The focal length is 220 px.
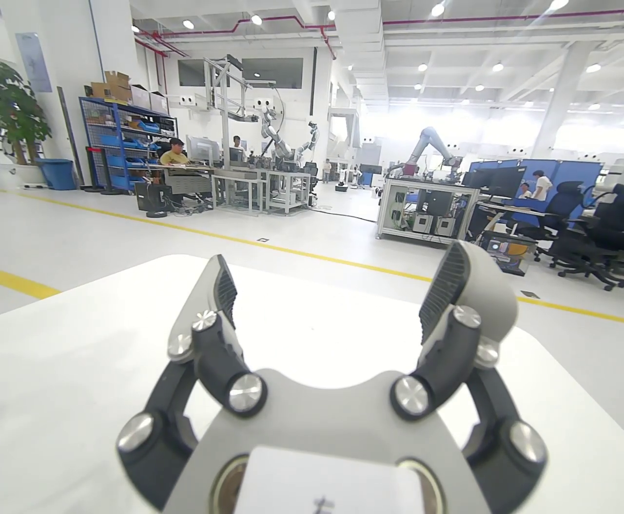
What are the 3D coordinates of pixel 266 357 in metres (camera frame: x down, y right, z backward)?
(0.195, -0.106, -0.360)

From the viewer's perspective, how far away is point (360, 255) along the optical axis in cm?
267.6

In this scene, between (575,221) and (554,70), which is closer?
(575,221)

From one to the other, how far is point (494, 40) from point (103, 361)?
684.2 cm

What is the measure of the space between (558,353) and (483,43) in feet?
19.225

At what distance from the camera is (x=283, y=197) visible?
427.8 cm

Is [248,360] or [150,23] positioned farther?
[150,23]

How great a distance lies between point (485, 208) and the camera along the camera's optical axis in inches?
117.64

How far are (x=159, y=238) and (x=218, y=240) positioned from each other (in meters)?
0.606

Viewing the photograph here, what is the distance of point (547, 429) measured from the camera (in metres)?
0.297

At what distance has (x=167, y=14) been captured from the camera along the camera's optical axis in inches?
180.10

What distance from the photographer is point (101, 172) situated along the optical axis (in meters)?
3.834

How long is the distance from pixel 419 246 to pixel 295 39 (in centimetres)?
574.8

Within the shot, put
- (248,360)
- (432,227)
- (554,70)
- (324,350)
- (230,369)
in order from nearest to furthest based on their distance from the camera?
(230,369) → (248,360) → (324,350) → (432,227) → (554,70)

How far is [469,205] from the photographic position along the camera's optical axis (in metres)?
2.974

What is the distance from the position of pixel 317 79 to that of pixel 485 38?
3.677 meters

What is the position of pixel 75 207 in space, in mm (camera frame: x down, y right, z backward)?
(-488, -3709, -3159)

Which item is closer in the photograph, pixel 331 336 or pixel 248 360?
pixel 248 360

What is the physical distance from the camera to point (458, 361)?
0.061 meters

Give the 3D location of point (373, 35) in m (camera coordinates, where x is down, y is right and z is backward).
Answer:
(-3.970, 0.829, -4.197)

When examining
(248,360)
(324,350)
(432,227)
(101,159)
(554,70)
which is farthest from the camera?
(554,70)

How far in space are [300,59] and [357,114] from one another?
1.955 meters

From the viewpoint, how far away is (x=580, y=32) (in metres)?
3.705
